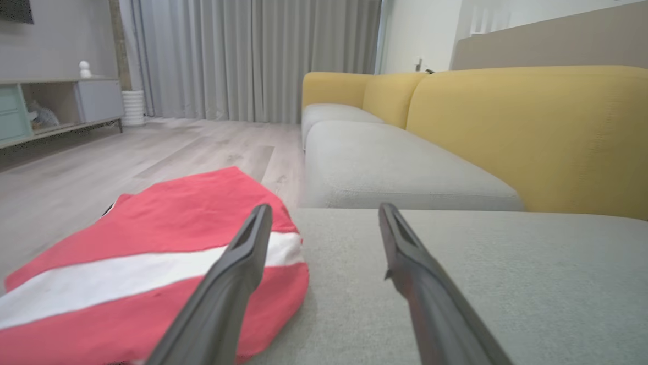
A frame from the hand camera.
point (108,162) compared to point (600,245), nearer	Point (600,245).
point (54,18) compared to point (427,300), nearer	Point (427,300).
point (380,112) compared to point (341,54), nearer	Point (380,112).
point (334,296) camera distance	26 cm.
